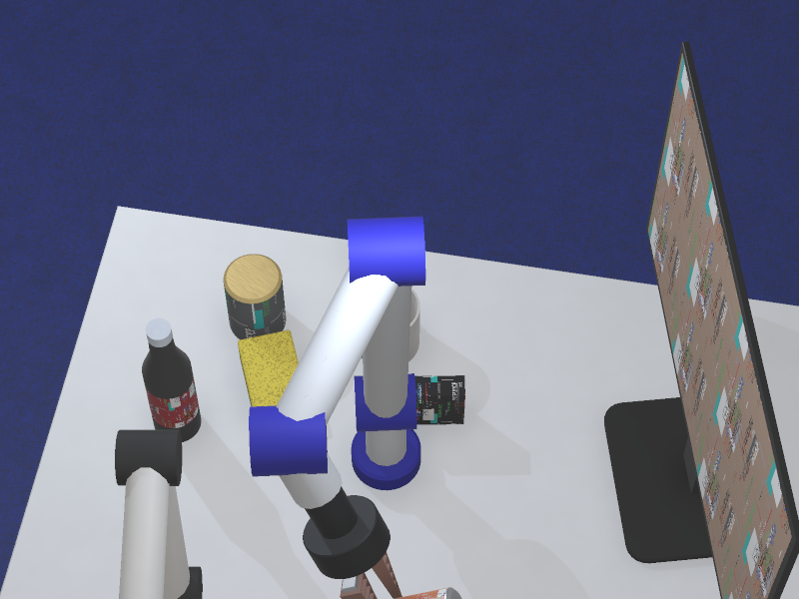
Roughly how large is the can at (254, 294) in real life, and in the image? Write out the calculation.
Physical size ≈ 10.7 cm
Edge pixels: (249, 255), (260, 335)
Apparent size = √((260 − 249)² + (335 − 255)²) = 81 px
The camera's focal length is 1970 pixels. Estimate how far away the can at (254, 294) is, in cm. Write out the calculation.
Depth = focal length × physical size / apparent size = 1970 × 10.7 / 81 = 260.2 cm
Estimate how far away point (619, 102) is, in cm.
377.7
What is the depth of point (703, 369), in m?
2.24
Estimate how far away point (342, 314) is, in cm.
184.8
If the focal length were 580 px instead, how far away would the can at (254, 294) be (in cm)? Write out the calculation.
Depth = focal length × physical size / apparent size = 580 × 10.7 / 81 = 76.6 cm
